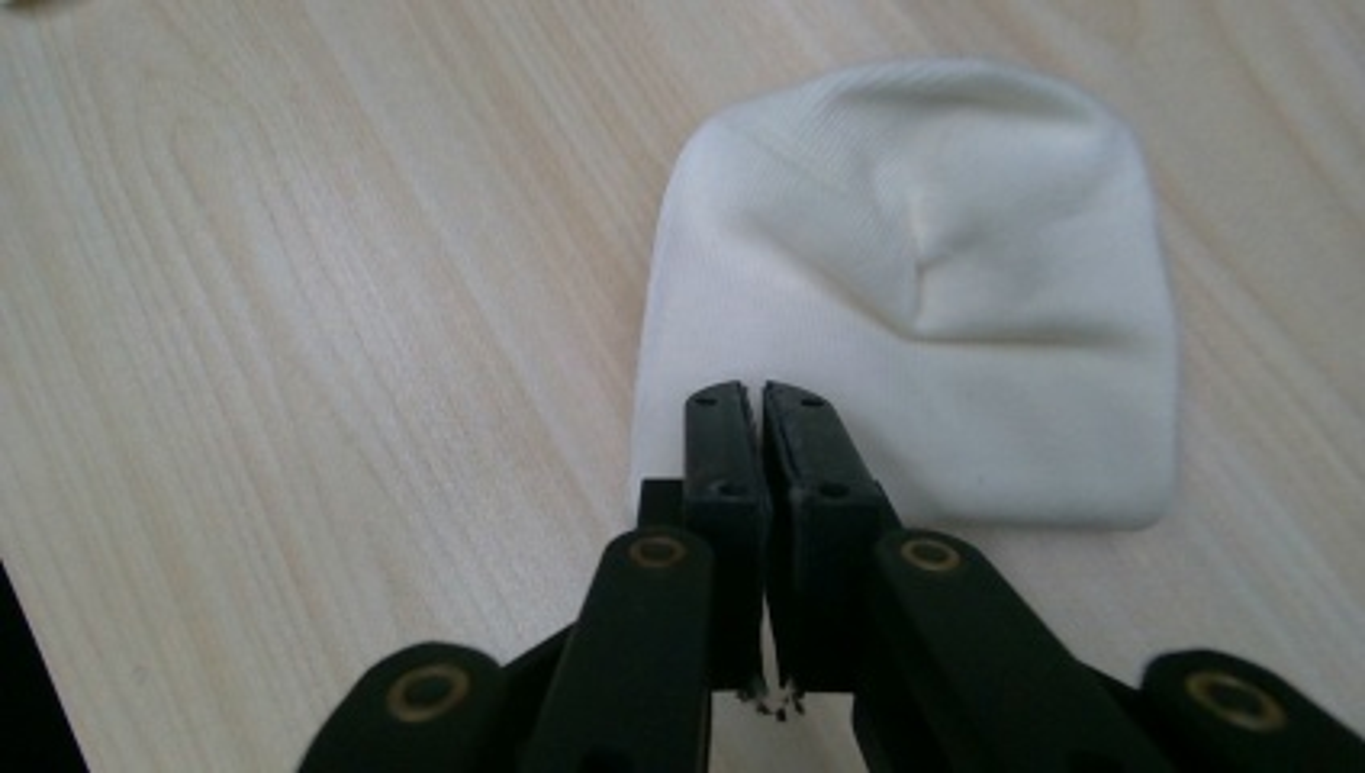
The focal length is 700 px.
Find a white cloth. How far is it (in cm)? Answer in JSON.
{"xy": [906, 256], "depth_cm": 11.4}
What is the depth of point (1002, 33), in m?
0.13
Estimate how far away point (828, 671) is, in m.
0.07
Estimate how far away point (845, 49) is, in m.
0.14
